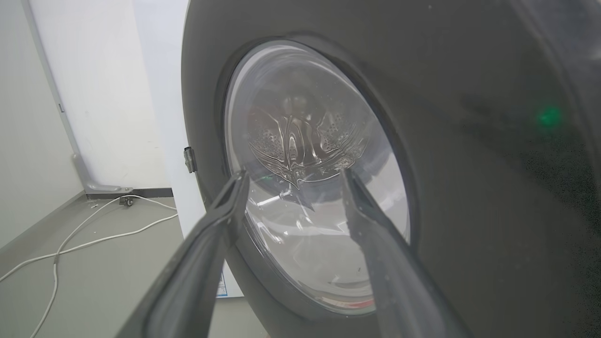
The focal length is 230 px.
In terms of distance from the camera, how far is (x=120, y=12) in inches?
31.86

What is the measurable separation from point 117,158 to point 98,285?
22.90 inches

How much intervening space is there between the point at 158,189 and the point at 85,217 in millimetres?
318

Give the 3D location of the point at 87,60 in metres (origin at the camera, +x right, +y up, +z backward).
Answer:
(-0.836, 0.400, -0.867)

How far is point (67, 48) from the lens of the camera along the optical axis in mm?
841

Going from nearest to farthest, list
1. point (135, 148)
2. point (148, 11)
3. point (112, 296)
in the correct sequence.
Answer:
point (148, 11)
point (112, 296)
point (135, 148)

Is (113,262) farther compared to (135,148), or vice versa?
(135,148)

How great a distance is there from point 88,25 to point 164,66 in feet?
2.593

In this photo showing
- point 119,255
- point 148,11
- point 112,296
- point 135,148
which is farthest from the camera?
point 135,148

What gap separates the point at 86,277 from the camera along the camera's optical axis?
71.4 centimetres

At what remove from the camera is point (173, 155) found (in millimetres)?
449

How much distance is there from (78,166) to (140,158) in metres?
0.285

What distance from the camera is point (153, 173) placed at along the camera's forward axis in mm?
1094

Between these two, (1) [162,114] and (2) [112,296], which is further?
(2) [112,296]

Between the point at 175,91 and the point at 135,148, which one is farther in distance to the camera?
the point at 135,148

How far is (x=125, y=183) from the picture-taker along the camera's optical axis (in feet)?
3.614

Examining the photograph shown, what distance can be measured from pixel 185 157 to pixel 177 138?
0.137 ft

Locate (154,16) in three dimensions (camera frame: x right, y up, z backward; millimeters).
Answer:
(-231, 232, -355)

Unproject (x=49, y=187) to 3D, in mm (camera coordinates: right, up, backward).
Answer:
(-1018, -105, -883)

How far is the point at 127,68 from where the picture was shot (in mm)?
894

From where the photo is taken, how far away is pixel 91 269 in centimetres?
74.4

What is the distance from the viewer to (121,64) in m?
0.885

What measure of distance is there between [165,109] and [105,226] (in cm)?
87.4
